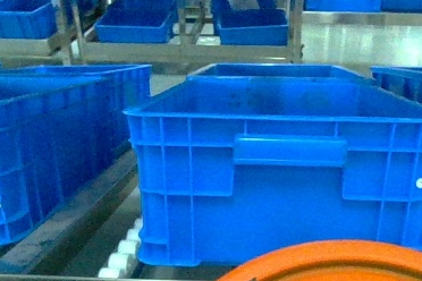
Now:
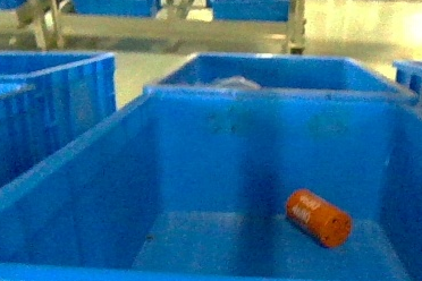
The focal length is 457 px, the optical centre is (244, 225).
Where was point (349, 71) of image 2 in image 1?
[334, 72]
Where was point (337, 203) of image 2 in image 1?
hidden
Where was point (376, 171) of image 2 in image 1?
hidden
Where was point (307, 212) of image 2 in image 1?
hidden
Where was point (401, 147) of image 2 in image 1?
[363, 111]
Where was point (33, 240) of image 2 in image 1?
hidden
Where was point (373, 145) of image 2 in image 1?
[346, 112]
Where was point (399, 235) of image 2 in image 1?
hidden
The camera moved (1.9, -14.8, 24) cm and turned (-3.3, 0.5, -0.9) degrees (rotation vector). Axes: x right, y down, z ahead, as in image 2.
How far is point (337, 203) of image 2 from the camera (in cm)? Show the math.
Match in image 1: hidden, so can't triangulate
Estimated depth ≈ 59.2 cm
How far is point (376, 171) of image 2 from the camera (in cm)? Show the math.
Match in image 1: hidden, so can't triangulate
Estimated depth ≈ 57.1 cm
